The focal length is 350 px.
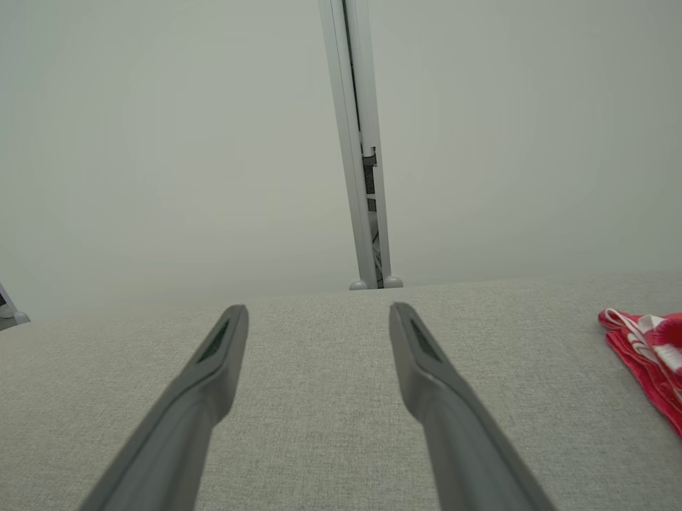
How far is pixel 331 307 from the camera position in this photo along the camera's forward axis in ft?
1.35

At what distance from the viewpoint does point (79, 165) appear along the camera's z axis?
0.71 meters

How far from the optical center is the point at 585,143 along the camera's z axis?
0.61 meters

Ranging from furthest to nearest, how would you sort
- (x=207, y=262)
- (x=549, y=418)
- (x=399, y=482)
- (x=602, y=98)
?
(x=207, y=262)
(x=602, y=98)
(x=549, y=418)
(x=399, y=482)

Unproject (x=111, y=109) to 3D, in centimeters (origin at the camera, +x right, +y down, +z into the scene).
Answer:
(-44.4, -28.4, 66.2)

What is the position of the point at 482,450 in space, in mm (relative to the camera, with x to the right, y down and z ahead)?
(26, 36, 63)

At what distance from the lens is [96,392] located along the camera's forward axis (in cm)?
30.5

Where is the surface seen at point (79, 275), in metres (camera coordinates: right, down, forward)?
(-0.659, 0.049, 0.828)

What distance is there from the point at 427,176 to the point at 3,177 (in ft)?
3.06

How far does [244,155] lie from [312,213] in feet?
0.56

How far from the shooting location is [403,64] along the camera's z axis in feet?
1.97

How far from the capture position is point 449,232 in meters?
0.70

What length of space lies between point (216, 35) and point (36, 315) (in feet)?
2.93

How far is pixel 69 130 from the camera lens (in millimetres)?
685

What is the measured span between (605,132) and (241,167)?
0.62 m

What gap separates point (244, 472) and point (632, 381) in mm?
274

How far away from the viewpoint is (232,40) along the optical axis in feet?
1.97

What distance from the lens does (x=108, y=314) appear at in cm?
50.7

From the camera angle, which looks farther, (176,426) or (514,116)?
(514,116)

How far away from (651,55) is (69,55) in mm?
972

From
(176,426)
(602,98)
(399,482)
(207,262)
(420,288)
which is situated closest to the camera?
(176,426)

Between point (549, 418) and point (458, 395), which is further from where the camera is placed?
point (549, 418)

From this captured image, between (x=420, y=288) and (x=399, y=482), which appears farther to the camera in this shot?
(x=420, y=288)
